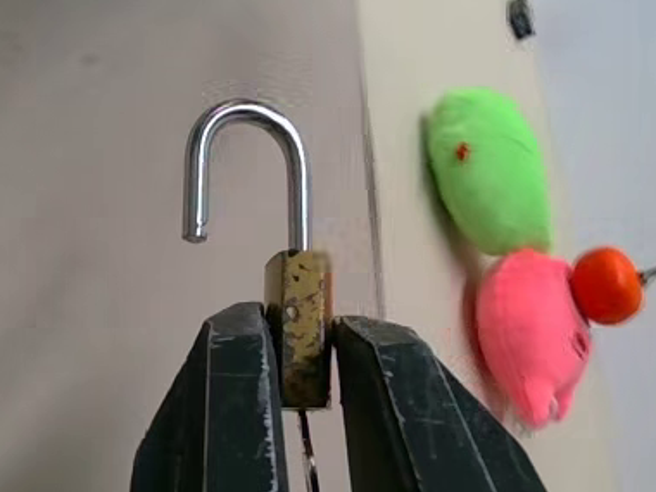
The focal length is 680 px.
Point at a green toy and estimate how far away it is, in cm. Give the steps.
Position in the image: (485, 154)
Edges: (474, 88), (502, 255)
Size in pixels = √((502 - 474)² + (255 - 88)²) = 169 px
Actual size ≈ 9.3 cm
Distance from the camera = focal length × actual size / size in pixels = 680 × 9.3 / 169 = 37.4 cm
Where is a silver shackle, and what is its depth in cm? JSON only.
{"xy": [263, 114], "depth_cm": 11.8}
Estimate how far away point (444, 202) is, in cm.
35.7
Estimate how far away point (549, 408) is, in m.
0.354
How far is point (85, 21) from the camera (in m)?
0.180
